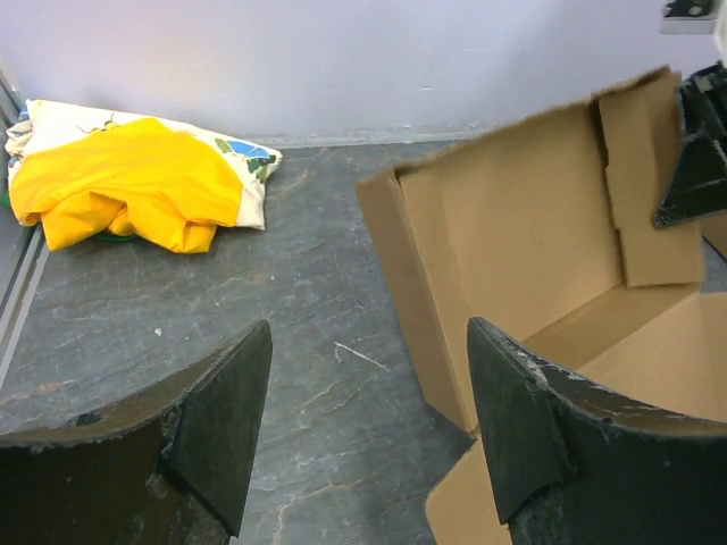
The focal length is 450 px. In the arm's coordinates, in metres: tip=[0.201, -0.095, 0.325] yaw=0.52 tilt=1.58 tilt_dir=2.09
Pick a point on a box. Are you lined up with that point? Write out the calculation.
Box: at (520, 227)
Spot straight below the gripper: (337, 522)
Gap right in the picture: about 0.141 m
Gap up in the picture: about 0.188 m
Picture right, in the arm's axes = (cos(yaw), sin(yaw)) = (cos(0.52), sin(0.52)) = (0.868, 0.497)
Picture up, in the arm's axes = (-sin(yaw), cos(yaw)) = (-0.497, 0.868)
Move = gap right * picture right + gap up * picture up = 0.141 * (0.868, 0.497) + 0.188 * (-0.497, 0.868) = (0.029, 0.233) m
Goal = tip + move = (0.201, -0.095) + (0.029, 0.233) = (0.230, 0.138) m
Distance to move = sqrt(0.029^2 + 0.233^2) = 0.235 m
Lined up (within 0.02 m)? 0.235 >= 0.02, so no
